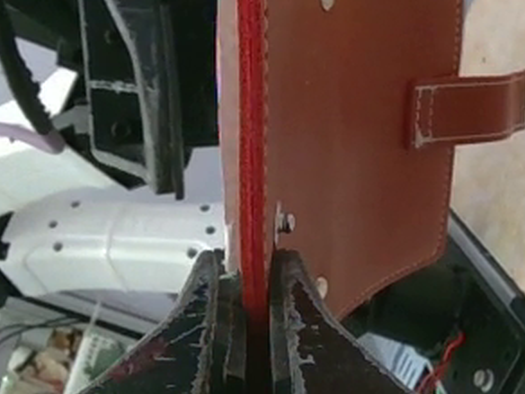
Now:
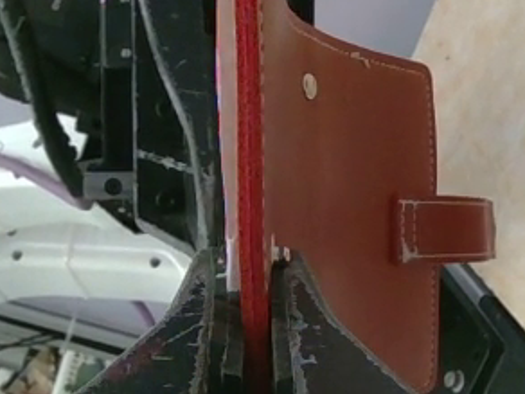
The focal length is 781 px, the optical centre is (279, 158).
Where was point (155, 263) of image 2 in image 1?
[191, 253]
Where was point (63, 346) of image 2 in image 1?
[87, 329]
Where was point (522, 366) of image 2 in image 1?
out of view
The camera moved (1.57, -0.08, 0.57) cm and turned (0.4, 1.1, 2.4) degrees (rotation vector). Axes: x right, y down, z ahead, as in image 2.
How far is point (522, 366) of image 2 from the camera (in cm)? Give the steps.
Match in image 1: out of view, so can't triangulate
Depth ≈ 42.6 cm
